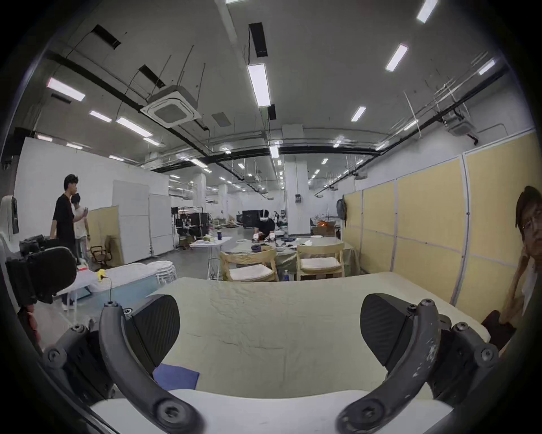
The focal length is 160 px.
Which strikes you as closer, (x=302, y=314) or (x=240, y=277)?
(x=302, y=314)

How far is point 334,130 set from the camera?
7135mm

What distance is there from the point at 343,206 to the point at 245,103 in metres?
5.121

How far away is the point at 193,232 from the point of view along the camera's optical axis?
6397mm

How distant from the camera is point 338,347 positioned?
0.496 m

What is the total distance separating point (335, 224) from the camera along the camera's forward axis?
278.18 inches

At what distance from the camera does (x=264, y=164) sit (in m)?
8.447

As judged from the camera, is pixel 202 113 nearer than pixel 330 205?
Yes

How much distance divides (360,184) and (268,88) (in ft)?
29.836

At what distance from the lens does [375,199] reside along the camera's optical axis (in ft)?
6.618

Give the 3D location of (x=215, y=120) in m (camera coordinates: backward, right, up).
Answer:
(-5.967, -2.449, 4.263)

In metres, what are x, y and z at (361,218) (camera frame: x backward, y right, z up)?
(-2.503, 1.567, -0.024)

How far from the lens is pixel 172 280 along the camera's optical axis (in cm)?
137.8

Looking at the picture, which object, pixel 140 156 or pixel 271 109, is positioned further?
pixel 140 156

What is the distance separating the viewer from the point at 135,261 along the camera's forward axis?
115.33 inches

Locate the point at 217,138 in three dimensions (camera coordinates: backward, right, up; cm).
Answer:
(-724.7, -271.4, 400.5)

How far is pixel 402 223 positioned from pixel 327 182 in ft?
24.131

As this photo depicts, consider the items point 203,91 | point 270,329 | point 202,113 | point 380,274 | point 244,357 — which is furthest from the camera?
point 202,113

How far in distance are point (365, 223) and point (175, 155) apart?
8902 mm

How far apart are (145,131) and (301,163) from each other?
6.294m

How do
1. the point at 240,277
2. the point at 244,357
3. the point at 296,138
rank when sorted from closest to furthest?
1. the point at 244,357
2. the point at 240,277
3. the point at 296,138

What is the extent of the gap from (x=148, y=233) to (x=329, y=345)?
4.644 m

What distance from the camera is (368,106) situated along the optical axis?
4818 mm
